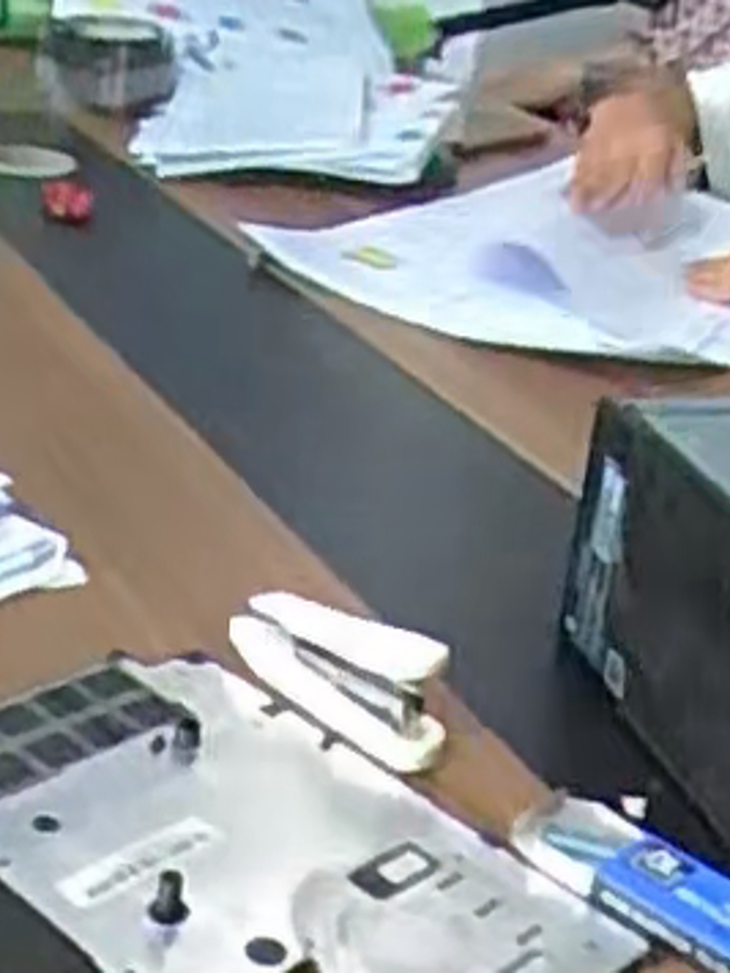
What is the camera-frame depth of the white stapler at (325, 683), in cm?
56.4
